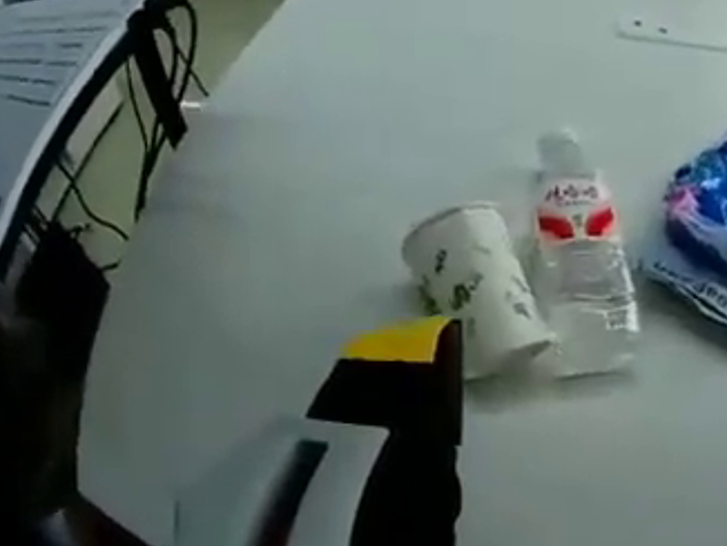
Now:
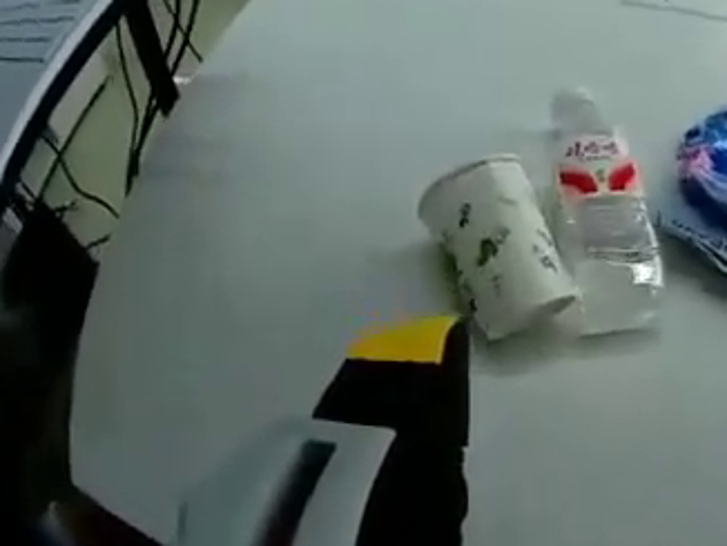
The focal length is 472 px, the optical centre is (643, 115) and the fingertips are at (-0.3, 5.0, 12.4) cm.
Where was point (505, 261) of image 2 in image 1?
[478, 307]
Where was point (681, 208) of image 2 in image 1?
[665, 250]
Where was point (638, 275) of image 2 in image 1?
[612, 321]
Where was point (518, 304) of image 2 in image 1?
[492, 348]
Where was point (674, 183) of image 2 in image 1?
[660, 225]
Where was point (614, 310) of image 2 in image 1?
[591, 353]
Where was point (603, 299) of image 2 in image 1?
[579, 343]
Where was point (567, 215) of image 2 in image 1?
[546, 258]
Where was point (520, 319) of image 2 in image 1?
[494, 363]
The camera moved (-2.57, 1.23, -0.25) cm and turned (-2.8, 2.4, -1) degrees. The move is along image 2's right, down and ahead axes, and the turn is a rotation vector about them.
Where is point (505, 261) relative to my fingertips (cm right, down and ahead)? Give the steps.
Match in image 1: (478, 307)
Lens distortion: too large to triangulate
Estimated depth: about 21.3 cm
Right of the camera: about -6.7 cm
Down from the camera: about 7.0 cm
From the fingertips = (right, down, depth) - fingertips = (-6.7, 7.0, 21.3) - (-0.3, 5.0, 12.4) = (-6.4, 2.0, 8.9) cm
Between the fingers? no
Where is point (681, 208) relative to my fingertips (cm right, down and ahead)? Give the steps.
Match in image 1: (665, 250)
Lens distortion: small
With the camera's turn undone = (665, 250) rotated by (2.8, -2.4, 1) degrees = (643, 225)
Shift in x = 643 - 681 = -38 px
Pixels from centre = 643 - 643 = 0 px
Depth = (focal length * move right - pixels from centre * move ahead) / shift = (472 * (-2.57) - 0 * (-0.25)) / (-38) = (-1213.04 - 0) / (-38) = -1213.04 / (-38) = 31.9 cm
Right of the camera = (x - centre x) * depth / focal length = (681 - 643) * 31.9 / 472 = 2.6 cm
Down from the camera = (y - centre y) * depth / focal length = (208 - 115) * 31.9 / 472 = 6.3 cm
From the fingertips = (right, down, depth) - fingertips = (2.6, 6.3, 31.9) - (-0.3, 5.0, 12.4) = (2.9, 1.3, 19.5) cm
Between the fingers? no
